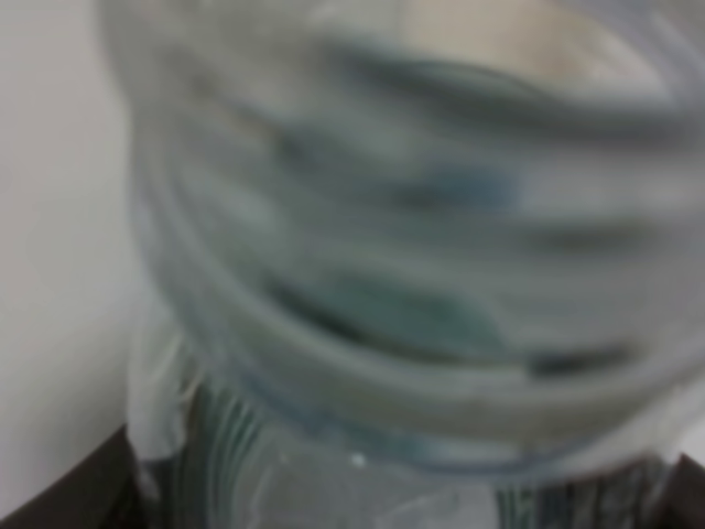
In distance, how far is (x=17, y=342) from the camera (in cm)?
21.1

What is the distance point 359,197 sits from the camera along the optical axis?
0.250 m

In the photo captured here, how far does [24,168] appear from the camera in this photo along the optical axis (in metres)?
0.244

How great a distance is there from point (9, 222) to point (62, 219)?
0.057ft

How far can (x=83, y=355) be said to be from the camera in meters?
0.209

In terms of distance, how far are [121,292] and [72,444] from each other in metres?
0.050

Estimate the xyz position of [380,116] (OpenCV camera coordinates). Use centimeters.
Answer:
(1.0, -5.9, 26.4)

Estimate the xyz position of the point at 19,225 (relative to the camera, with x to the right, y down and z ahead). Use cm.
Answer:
(-11.5, -1.4, 23.3)

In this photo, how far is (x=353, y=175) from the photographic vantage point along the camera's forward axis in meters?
0.253

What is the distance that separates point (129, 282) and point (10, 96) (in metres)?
0.098

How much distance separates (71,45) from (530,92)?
0.187 m

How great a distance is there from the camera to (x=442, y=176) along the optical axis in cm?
25.6

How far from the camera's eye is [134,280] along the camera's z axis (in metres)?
0.222

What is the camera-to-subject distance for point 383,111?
26.5 centimetres

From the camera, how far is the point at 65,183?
242 millimetres

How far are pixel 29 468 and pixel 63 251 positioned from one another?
0.240ft

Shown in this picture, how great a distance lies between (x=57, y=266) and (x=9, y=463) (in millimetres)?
66

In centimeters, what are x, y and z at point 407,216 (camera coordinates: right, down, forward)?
(1.9, -1.8, 24.9)
